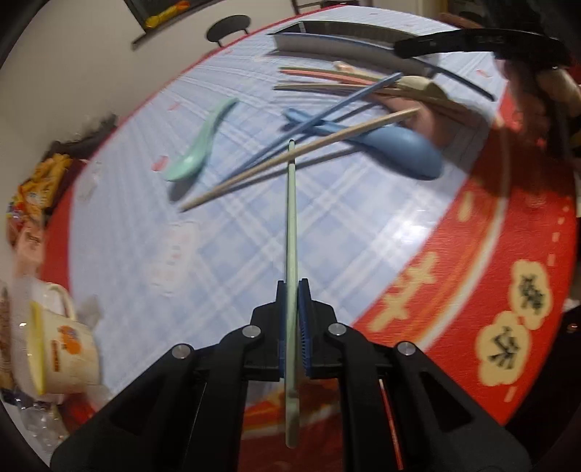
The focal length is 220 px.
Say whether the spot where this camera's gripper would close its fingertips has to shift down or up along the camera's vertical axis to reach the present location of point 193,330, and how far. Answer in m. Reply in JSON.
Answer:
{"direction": "down", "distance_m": 0.036}

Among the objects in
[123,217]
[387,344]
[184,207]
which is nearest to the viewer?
[387,344]

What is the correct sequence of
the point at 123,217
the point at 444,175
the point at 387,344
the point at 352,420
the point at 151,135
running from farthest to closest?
1. the point at 151,135
2. the point at 123,217
3. the point at 444,175
4. the point at 387,344
5. the point at 352,420

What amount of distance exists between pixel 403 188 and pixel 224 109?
8.68 inches

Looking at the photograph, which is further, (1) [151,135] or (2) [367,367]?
(1) [151,135]

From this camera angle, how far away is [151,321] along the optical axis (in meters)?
0.151

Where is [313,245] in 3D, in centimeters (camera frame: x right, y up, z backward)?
(1.5, -0.8, -14.6)

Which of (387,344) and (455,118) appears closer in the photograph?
(387,344)

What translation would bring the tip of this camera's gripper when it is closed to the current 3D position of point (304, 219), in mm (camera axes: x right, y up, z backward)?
(10, 44, -24)

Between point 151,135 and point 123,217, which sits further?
point 151,135

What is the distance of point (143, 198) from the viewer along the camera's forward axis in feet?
0.716

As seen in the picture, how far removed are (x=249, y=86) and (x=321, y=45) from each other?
0.436 feet

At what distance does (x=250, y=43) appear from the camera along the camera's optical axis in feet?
1.273

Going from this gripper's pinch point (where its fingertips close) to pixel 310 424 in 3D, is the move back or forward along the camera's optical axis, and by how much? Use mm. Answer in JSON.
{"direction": "back", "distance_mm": 33}

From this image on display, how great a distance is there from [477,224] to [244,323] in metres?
0.178

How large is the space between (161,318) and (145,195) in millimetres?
149

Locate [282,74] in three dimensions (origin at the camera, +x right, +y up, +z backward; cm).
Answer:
(-1.2, 22.4, -25.9)

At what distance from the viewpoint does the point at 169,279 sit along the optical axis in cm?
16.3

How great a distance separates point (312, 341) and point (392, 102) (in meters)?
0.213

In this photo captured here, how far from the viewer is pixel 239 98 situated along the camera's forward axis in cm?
25.4

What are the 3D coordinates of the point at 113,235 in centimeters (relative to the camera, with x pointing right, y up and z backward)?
(-21.5, -0.4, -21.0)

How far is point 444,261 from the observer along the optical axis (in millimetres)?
118

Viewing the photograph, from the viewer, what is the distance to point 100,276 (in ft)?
0.625

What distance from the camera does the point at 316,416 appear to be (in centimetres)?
9.9

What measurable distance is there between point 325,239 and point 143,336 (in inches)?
6.78

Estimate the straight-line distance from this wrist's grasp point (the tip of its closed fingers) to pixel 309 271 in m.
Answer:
0.018

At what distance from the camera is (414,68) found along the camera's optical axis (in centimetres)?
19.0
